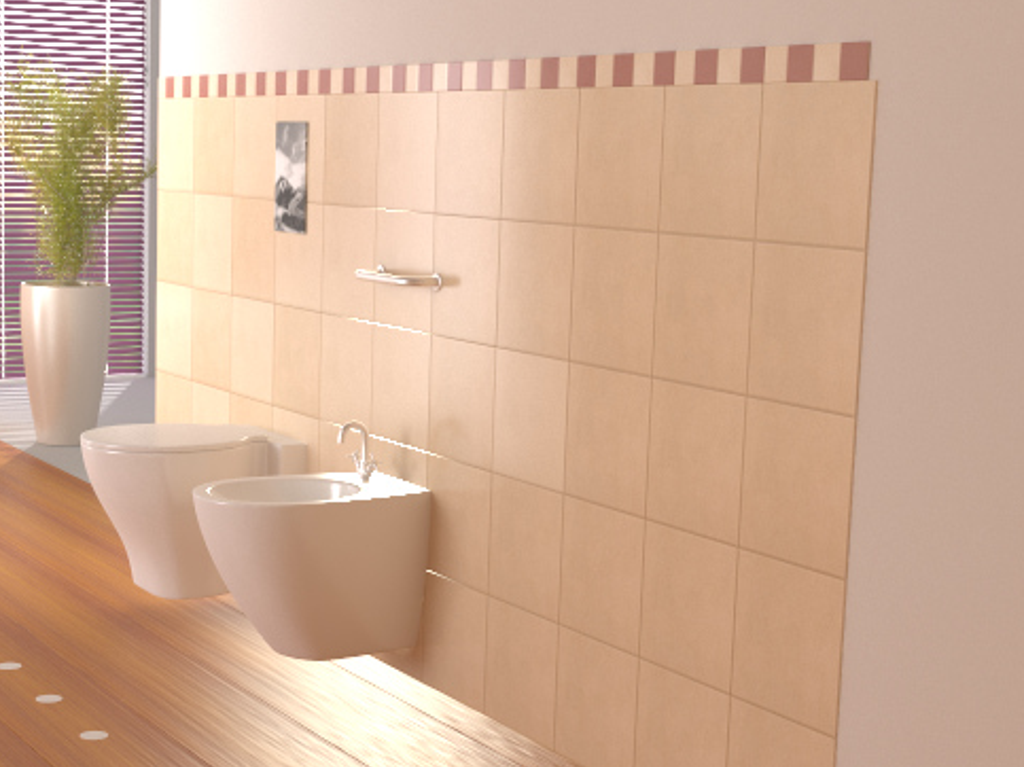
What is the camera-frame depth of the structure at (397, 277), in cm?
424.0
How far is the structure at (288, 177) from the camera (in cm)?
475.6
